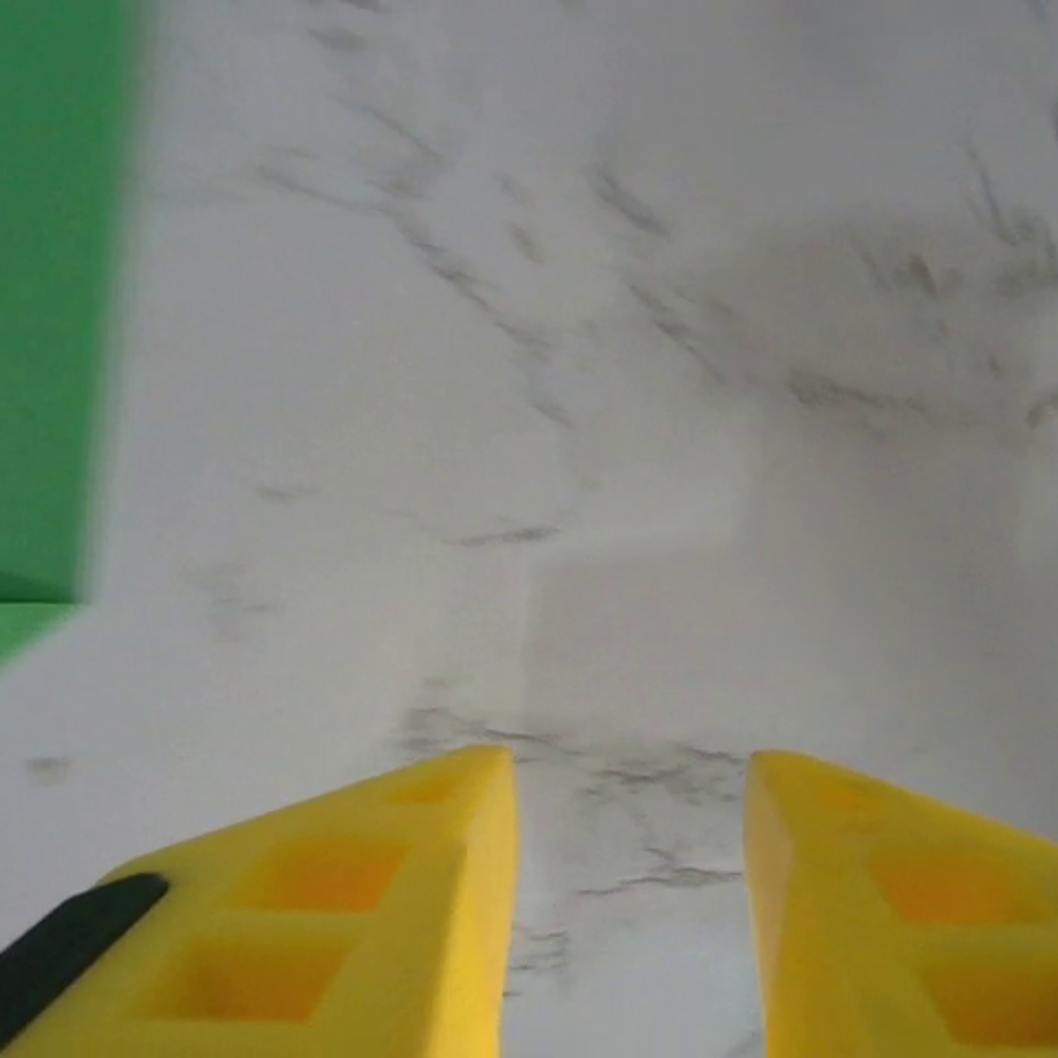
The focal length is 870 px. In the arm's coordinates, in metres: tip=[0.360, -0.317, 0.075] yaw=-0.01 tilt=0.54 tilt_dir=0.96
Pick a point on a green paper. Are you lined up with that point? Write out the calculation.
Green paper: pixel (20, 78)
Going straight down, the gripper lands at: (518, 662)
Error right in the image ≈ -0.075 m
Error up in the image ≈ 0.092 m
Image right, in the arm's axes = (cos(yaw), sin(yaw)) = (cos(-0.01), sin(-0.01)) = (1.000, -0.010)
Image up, in the arm's axes = (-sin(yaw), cos(yaw)) = (0.010, 1.000)
Move = error right * image right + error up * image up = -0.075 * (1.000, -0.010) + 0.092 * (0.010, 1.000) = (-0.074, 0.093) m
Target = tip + move = (0.360, -0.317) + (-0.074, 0.093) = (0.286, -0.224) m
Distance to move = sqrt((-0.074)^2 + 0.093^2) = 0.119 m
Lined up (within 0.02 m)? 0.119 >= 0.02, so no
